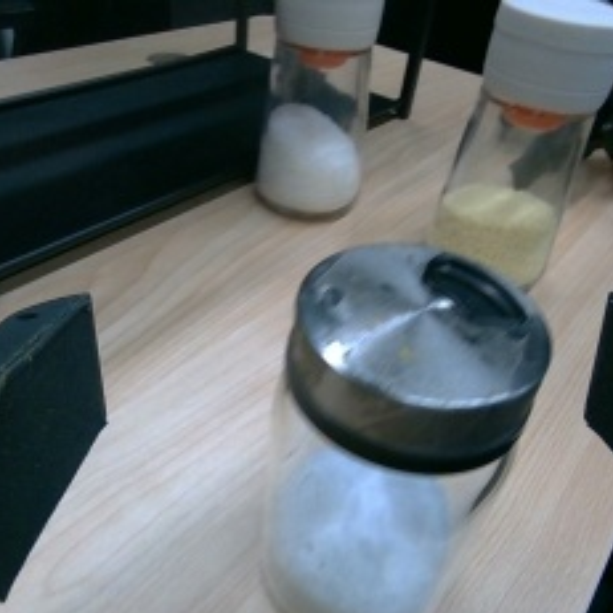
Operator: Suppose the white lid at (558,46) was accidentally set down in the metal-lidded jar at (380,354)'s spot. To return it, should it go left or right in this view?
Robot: Right.
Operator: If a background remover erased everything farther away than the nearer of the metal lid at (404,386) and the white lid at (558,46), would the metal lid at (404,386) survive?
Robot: Yes.
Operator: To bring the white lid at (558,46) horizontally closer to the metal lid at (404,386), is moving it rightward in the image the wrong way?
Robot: Yes.
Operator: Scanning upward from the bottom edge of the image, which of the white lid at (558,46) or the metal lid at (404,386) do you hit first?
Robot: The metal lid.
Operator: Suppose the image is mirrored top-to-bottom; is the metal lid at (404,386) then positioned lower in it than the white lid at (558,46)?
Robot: No.
